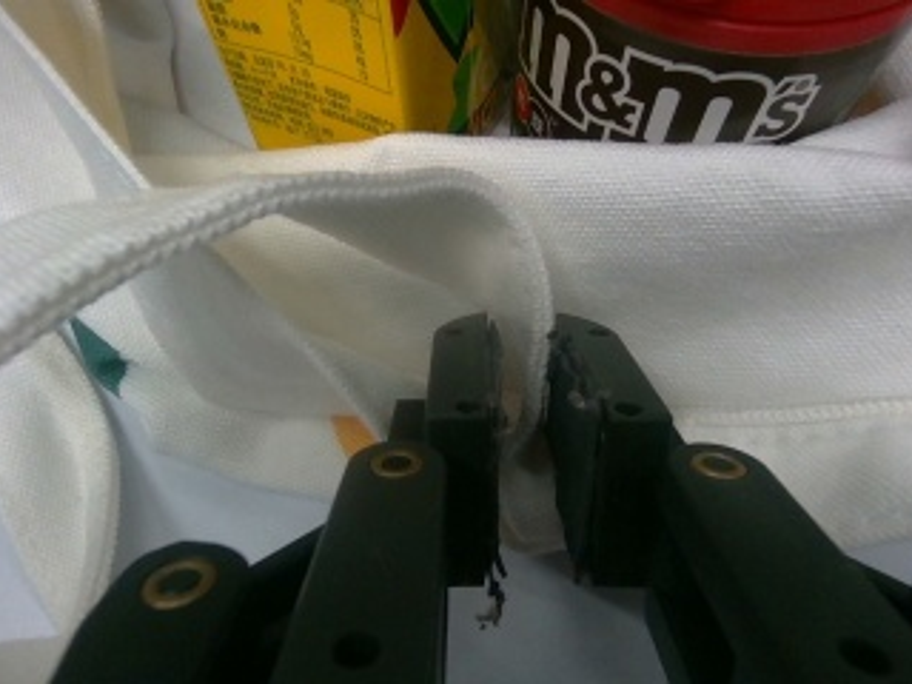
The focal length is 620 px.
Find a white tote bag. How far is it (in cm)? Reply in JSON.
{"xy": [822, 277], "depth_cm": 10.4}
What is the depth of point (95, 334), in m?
0.125
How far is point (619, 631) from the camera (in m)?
0.108
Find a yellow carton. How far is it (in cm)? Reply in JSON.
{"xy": [351, 69], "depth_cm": 10.7}
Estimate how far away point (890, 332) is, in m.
0.106
